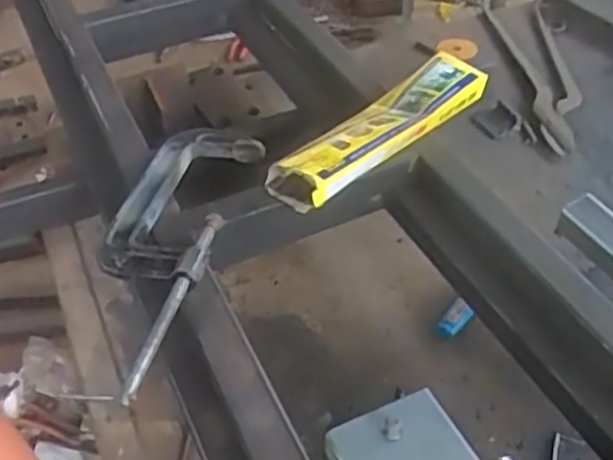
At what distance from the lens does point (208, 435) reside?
0.629 metres

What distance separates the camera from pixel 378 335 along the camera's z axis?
0.837 m

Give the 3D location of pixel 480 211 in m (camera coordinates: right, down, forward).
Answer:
(0.185, -0.019, 0.784)

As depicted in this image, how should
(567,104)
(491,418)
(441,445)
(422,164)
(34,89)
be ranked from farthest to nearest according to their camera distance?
(34,89) → (567,104) → (422,164) → (491,418) → (441,445)

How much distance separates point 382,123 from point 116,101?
335 millimetres

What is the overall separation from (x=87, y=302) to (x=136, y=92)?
0.364m

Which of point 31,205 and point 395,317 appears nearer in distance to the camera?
point 395,317

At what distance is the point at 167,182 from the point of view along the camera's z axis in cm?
78.1

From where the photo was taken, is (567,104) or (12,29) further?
(12,29)

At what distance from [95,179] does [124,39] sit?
53.0 cm

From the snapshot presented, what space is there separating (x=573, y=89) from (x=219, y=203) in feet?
2.124

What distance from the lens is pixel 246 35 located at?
1179 mm

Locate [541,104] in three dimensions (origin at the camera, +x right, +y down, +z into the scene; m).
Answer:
(0.365, -0.194, 1.147)

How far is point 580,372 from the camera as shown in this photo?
0.655 m

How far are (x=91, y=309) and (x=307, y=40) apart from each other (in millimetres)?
485

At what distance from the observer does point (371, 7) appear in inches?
107.51

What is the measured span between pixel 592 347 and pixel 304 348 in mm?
323

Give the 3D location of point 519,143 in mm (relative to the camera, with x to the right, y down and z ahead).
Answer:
(317, -128, 1096)

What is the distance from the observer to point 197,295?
2.298 feet

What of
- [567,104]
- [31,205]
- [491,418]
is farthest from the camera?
[567,104]

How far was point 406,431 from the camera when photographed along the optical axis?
21.43 inches

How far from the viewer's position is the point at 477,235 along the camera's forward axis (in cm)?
76.6

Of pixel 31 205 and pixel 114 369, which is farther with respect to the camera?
pixel 31 205
